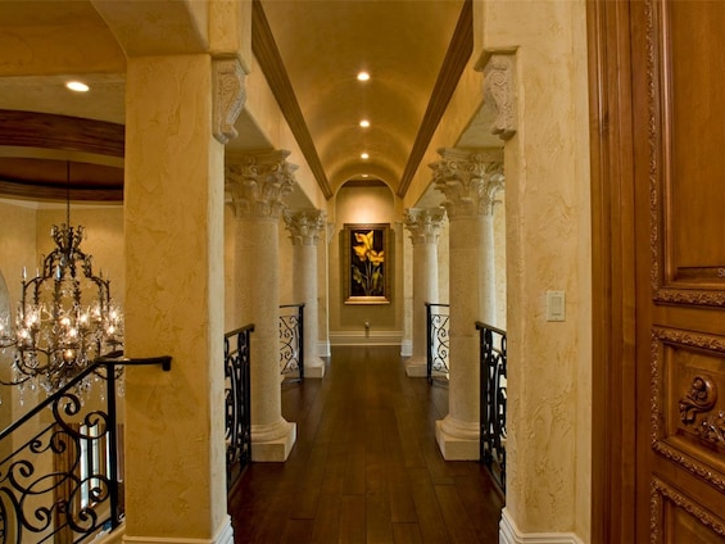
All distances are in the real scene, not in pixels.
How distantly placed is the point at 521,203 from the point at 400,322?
304 inches

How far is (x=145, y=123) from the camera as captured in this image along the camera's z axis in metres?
2.05

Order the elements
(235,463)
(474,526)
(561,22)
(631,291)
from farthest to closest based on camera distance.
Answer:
(235,463) > (474,526) > (561,22) > (631,291)

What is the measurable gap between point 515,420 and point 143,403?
1787 millimetres

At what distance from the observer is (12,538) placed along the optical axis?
668cm

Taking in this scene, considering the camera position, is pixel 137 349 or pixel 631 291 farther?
pixel 137 349

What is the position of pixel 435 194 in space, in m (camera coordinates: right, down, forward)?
(0.94, -1.01, 5.57)

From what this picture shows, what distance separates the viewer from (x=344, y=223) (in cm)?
975

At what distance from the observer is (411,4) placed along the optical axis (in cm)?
309

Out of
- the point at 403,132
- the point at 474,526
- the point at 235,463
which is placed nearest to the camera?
the point at 474,526

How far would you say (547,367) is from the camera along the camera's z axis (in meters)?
1.98

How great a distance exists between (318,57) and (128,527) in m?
3.72

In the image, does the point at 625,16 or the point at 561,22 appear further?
the point at 561,22

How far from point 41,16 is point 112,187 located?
456 cm

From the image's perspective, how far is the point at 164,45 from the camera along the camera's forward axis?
2.01 meters

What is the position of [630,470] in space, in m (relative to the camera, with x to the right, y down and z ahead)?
(1.01, 0.75, 1.63)

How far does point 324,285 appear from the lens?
27.2 feet

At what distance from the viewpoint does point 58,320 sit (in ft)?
14.8

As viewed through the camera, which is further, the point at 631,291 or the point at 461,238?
the point at 461,238

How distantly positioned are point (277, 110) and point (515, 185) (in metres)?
2.35

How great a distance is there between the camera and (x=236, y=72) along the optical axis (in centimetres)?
211

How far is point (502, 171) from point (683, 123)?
244cm

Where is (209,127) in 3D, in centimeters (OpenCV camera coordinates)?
(-75, -70, 206)
